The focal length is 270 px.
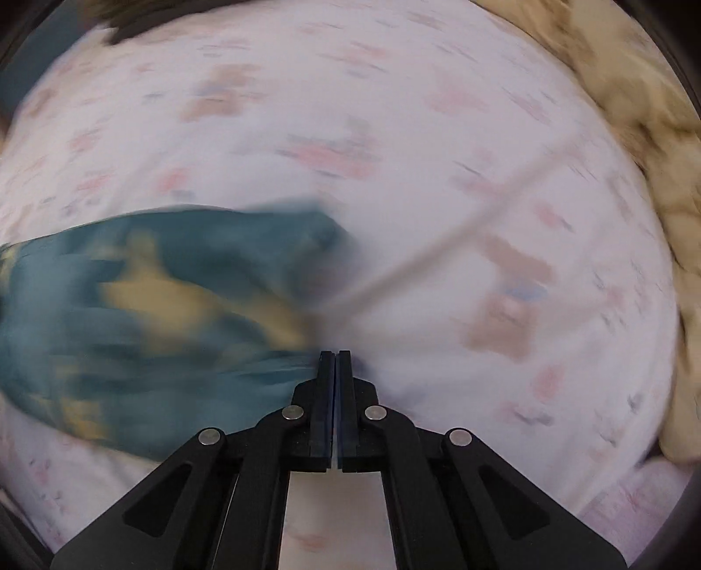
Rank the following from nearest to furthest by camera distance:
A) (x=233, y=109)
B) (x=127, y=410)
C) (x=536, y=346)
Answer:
(x=127, y=410)
(x=536, y=346)
(x=233, y=109)

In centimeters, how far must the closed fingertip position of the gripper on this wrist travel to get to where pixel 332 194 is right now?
8.5

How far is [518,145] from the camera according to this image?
5.83 inches

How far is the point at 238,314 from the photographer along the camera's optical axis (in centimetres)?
11.0

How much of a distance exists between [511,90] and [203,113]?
0.886 feet

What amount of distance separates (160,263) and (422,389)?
0.137 metres

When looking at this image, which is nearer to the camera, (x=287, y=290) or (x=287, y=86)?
(x=287, y=290)

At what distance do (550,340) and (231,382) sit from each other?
17.2cm

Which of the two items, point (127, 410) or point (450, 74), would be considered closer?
point (127, 410)

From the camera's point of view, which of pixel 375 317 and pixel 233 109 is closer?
pixel 375 317

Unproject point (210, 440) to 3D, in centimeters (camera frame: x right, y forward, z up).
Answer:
(-3.8, 6.3, -4.3)

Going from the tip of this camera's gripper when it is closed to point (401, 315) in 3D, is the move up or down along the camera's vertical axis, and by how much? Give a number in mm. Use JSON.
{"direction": "up", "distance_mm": 26}

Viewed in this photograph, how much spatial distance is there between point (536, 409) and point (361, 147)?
0.182 metres

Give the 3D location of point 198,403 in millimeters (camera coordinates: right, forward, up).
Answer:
(-66, 104, -52)

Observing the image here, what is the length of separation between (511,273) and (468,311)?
38mm

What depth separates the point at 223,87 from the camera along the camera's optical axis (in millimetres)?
146

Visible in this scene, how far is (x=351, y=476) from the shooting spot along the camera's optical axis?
103 mm

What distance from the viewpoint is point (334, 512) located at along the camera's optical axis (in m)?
0.098

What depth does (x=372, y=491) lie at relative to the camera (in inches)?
4.01

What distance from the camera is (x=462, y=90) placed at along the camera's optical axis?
0.509 feet

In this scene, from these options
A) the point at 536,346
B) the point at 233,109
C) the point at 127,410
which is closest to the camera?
the point at 127,410

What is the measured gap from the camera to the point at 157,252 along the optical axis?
11.0 cm

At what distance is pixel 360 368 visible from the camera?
0.372 ft

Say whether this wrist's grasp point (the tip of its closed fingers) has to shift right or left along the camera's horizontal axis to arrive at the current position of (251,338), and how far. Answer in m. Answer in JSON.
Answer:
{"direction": "left", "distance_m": 0.039}

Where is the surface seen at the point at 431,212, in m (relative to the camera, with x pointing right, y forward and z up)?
(0.047, 0.131, 0.041)

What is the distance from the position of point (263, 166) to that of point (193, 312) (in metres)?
0.084

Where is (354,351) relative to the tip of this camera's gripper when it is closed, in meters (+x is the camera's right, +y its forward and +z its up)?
(0.005, -0.015, 0.010)
